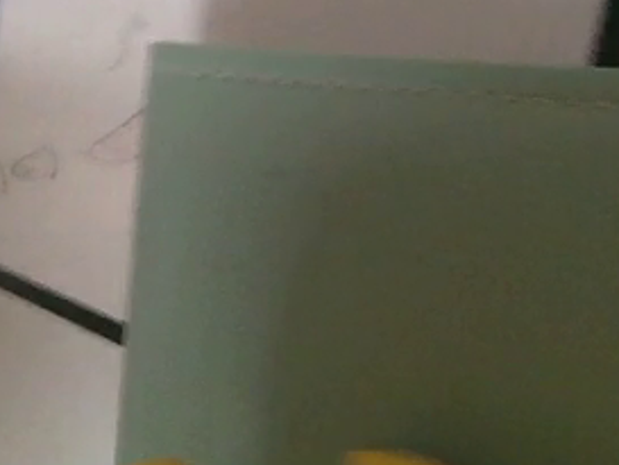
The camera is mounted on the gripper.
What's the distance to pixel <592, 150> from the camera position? 8.0 cm
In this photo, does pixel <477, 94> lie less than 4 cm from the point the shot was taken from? no
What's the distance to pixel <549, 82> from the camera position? 8.3 cm
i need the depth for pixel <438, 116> 8.5 cm
